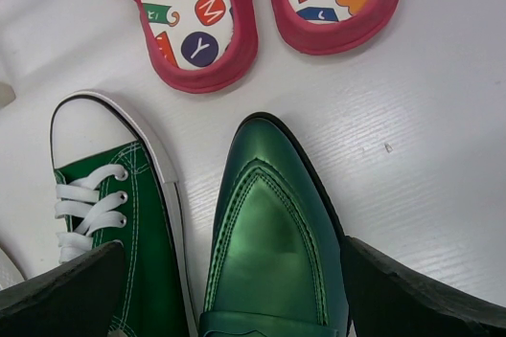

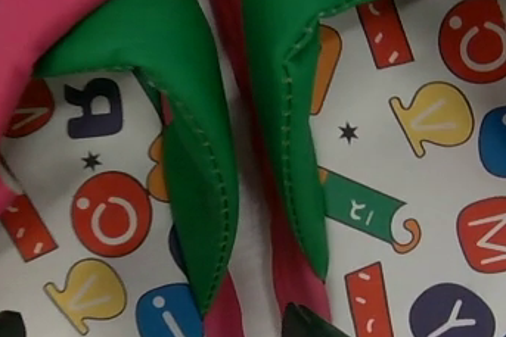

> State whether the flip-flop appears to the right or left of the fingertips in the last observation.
left
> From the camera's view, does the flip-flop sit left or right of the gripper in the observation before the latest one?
right
